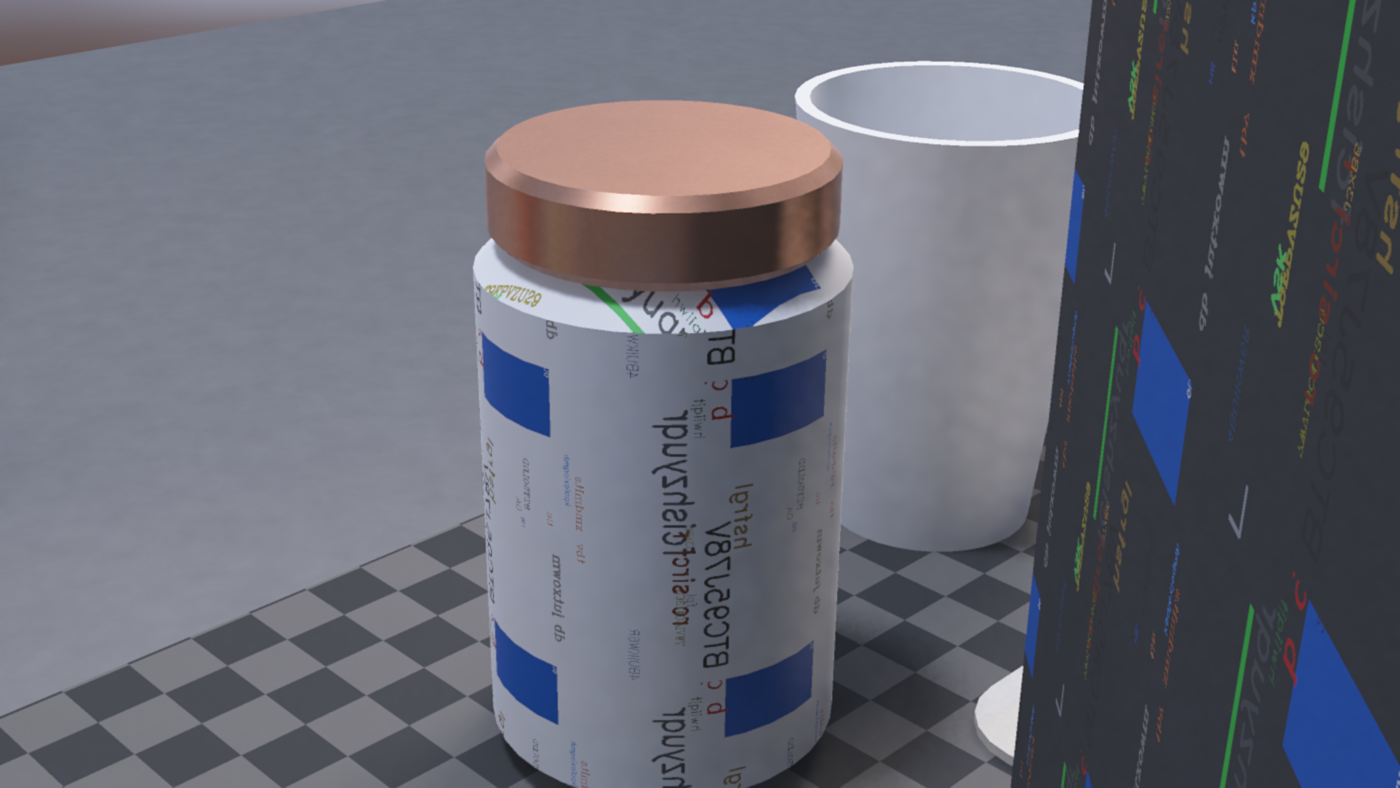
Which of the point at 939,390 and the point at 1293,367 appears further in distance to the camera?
the point at 939,390

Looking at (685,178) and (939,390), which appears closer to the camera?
(685,178)

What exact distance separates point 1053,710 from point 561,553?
0.081m

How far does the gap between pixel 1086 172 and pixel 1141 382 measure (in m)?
0.048

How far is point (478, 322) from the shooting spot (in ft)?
0.928

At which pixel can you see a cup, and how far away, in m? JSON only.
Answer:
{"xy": [948, 289], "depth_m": 0.353}

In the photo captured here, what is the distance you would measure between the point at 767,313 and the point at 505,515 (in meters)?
0.058

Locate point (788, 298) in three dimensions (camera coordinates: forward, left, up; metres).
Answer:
(0.268, -0.014, 0.015)

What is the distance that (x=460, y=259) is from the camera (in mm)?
3285

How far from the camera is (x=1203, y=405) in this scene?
180 mm

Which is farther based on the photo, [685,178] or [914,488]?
[914,488]

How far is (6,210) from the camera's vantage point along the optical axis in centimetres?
351.6

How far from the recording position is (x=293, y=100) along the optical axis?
4.301 m

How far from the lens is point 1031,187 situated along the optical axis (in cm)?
34.4

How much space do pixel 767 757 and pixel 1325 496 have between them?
0.171 metres

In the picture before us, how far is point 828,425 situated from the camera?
11.17 inches

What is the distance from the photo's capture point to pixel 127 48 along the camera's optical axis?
4.772 metres

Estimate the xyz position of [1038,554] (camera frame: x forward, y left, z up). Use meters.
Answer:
(0.278, -0.054, -0.026)
